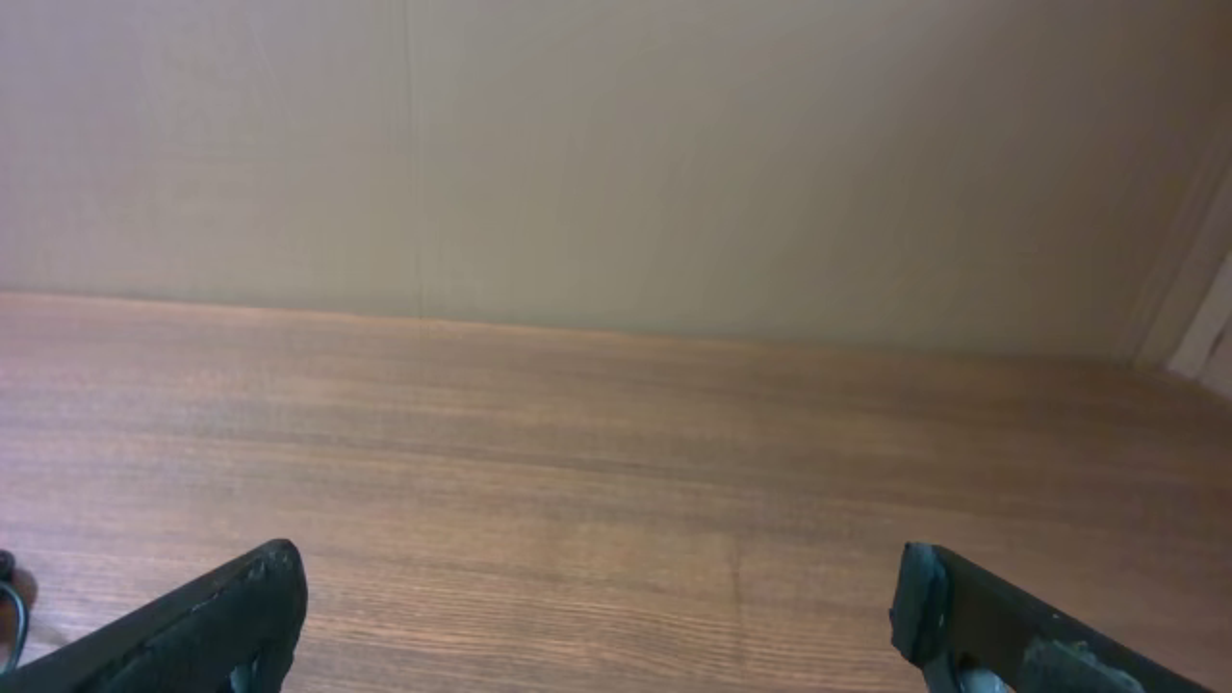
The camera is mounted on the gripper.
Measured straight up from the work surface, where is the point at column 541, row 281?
Its height is 43 mm.
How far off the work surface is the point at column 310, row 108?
It's 199 mm up.
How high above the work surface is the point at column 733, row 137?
It's 194 mm up.
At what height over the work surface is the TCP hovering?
The drop is 188 mm.
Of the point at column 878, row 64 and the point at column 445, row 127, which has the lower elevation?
It's the point at column 445, row 127.
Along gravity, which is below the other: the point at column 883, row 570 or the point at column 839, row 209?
It's the point at column 883, row 570.
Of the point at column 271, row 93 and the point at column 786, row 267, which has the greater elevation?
The point at column 271, row 93 is higher.
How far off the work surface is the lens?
It's 259 mm up.
